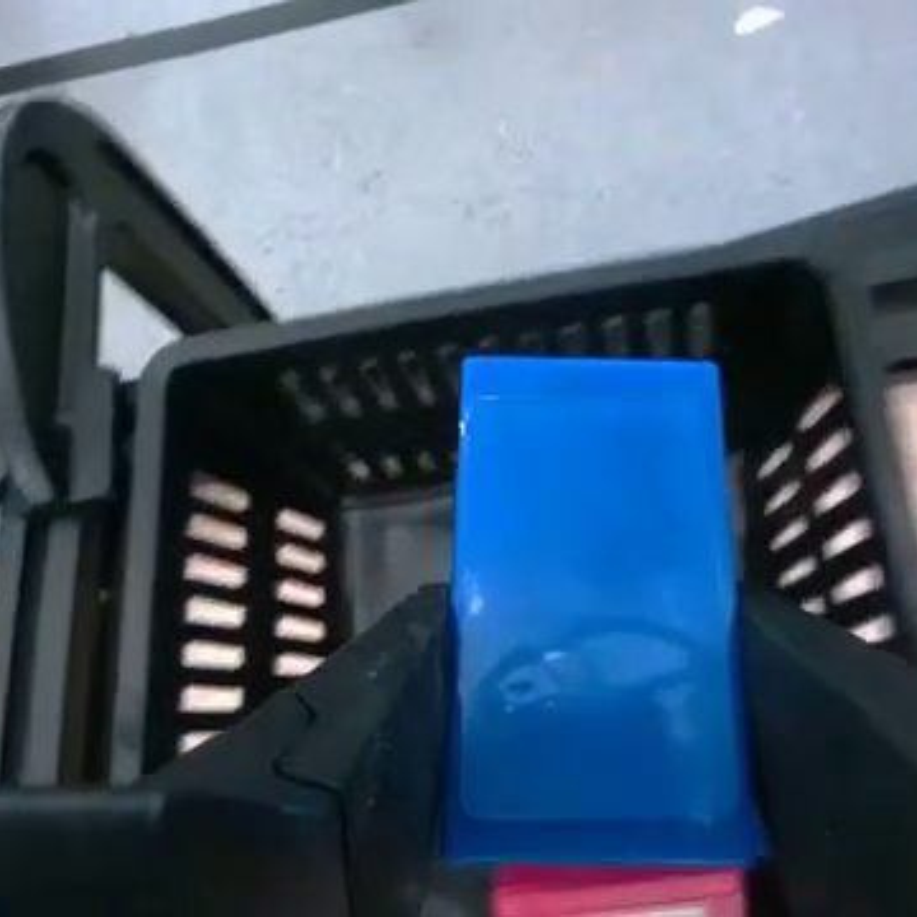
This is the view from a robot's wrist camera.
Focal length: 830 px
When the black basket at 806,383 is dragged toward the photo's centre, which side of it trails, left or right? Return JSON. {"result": "right"}
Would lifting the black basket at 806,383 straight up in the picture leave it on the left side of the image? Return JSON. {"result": "no"}
